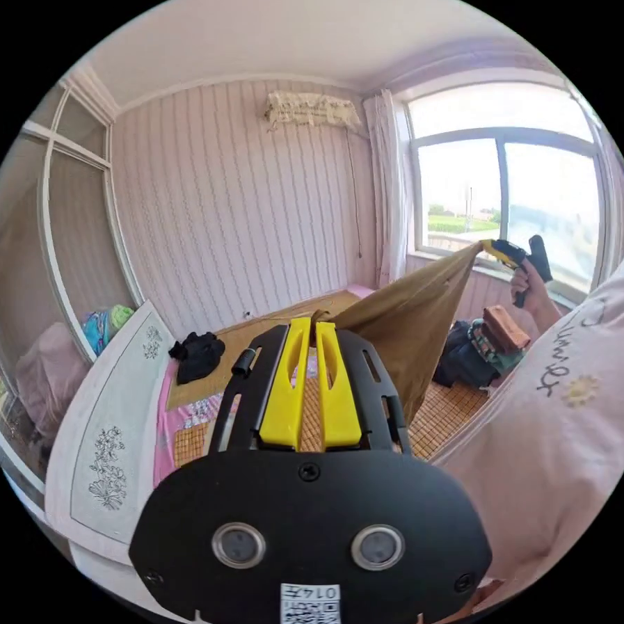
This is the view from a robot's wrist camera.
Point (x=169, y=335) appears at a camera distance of 152.9 cm.
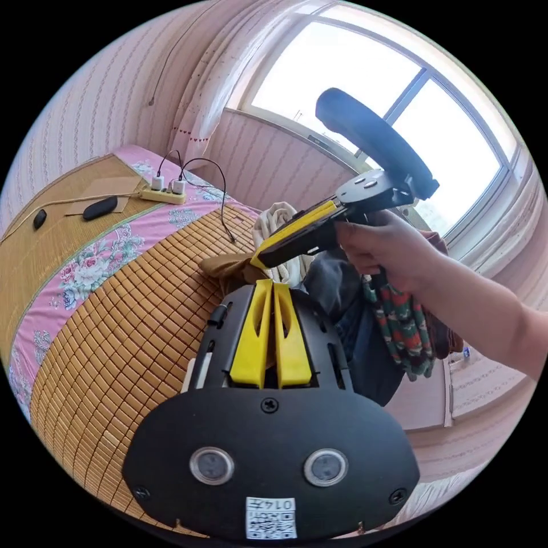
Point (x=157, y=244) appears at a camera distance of 37.8 cm.
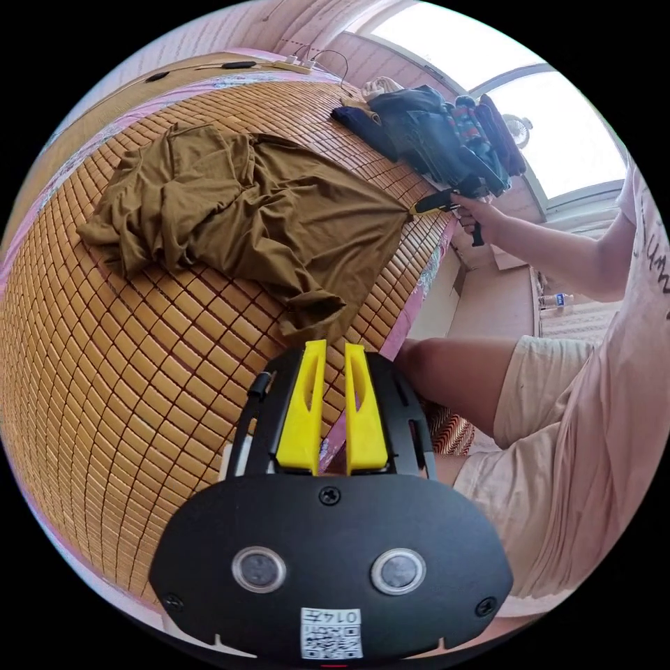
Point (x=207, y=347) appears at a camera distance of 20.0 cm.
